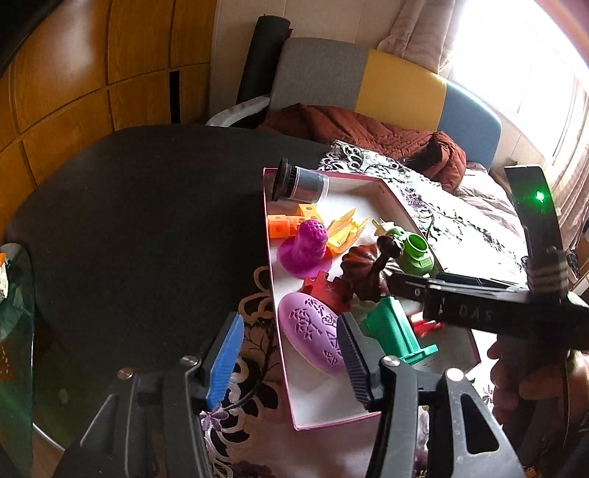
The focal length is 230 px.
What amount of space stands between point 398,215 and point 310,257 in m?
0.165

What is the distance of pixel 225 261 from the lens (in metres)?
0.223

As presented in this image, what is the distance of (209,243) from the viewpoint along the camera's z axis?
0.236 meters

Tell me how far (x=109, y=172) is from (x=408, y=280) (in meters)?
0.508

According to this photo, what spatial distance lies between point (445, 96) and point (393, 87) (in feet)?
0.845

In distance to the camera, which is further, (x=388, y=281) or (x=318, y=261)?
(x=318, y=261)

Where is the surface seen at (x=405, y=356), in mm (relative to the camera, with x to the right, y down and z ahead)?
(83, 71, 136)

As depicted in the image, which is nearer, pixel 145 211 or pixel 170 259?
pixel 170 259

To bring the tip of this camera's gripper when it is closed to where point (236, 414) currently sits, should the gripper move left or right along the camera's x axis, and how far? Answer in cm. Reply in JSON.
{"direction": "left", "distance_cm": 3.9}

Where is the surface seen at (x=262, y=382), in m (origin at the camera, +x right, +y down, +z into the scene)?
(-0.021, 0.096, 0.153)

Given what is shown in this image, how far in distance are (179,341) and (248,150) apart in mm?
358

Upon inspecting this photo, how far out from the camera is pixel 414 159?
2.001 feet

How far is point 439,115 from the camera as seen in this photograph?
68.2cm

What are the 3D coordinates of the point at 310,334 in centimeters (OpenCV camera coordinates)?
(1.5, 5.5, 15.4)

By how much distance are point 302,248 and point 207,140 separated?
0.374 metres

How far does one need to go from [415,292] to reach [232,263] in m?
0.169

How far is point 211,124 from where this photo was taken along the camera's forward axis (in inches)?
22.36

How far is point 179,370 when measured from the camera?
67 millimetres

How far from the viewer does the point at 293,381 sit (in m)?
0.153

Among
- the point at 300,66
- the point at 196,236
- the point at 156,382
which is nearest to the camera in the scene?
the point at 156,382

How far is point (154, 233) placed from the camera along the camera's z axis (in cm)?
23.4

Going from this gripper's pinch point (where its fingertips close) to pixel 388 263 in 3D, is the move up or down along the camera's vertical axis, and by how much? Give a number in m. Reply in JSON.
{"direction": "up", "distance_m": 0.029}

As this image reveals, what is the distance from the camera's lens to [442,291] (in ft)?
0.361

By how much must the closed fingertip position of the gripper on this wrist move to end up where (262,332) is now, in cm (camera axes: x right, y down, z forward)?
(-2.2, 2.8, 5.0)

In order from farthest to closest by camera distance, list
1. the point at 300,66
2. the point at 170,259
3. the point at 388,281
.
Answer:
1. the point at 300,66
2. the point at 170,259
3. the point at 388,281

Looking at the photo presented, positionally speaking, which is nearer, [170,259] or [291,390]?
[291,390]

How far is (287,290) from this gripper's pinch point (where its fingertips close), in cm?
7.7
